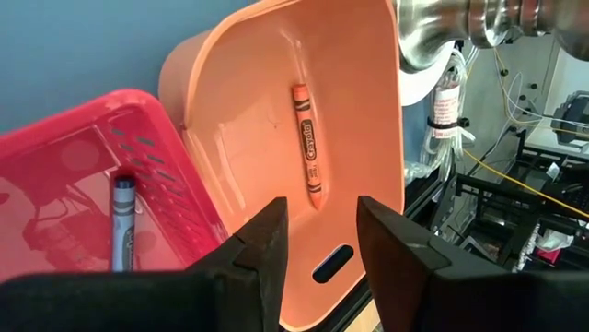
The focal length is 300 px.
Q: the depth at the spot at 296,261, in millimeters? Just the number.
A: 194
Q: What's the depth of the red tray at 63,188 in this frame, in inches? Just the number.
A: 5
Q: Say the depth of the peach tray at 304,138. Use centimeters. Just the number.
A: 19
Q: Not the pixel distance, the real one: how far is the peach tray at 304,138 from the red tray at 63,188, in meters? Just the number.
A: 0.13
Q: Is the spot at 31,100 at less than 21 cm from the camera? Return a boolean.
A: True
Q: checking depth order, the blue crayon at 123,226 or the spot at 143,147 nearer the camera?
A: spot at 143,147
